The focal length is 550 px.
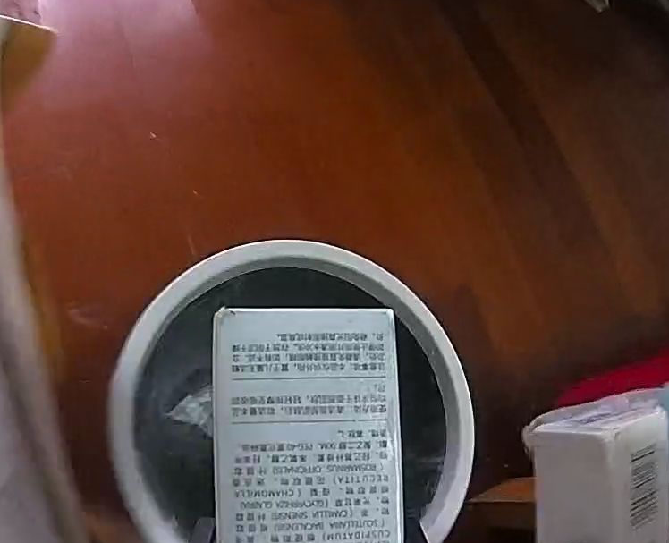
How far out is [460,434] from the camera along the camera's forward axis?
370mm

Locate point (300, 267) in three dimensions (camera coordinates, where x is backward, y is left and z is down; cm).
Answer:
(-38.6, 2.3, -0.3)

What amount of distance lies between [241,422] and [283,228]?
1.993 ft

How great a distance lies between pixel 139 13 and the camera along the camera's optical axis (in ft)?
2.437

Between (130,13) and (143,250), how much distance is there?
40.8cm

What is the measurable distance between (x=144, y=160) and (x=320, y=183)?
233 mm

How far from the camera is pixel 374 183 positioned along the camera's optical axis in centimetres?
77.1

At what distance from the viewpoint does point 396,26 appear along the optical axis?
3.053 ft

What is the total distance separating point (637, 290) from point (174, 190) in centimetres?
82.8

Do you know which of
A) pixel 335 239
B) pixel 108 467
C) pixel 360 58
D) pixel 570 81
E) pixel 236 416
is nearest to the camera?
pixel 236 416

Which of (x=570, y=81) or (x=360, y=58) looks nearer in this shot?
(x=360, y=58)

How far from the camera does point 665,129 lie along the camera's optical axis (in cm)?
123.3

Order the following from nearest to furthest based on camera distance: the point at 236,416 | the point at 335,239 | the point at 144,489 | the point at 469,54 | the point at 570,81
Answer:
the point at 236,416, the point at 144,489, the point at 335,239, the point at 469,54, the point at 570,81

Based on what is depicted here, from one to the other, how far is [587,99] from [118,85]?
0.950m

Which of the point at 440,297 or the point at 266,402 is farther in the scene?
the point at 440,297

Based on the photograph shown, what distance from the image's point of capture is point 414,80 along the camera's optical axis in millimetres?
889

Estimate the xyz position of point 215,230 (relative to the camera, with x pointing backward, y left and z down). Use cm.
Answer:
(-65.6, 14.3, -5.2)

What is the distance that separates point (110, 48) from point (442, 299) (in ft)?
1.933

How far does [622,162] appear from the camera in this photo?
1071mm

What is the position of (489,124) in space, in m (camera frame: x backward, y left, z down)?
(-0.921, -0.270, -0.266)

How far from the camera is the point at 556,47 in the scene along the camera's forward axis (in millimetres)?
1134

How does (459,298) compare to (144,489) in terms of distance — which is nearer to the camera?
(144,489)

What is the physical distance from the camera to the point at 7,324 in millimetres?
185
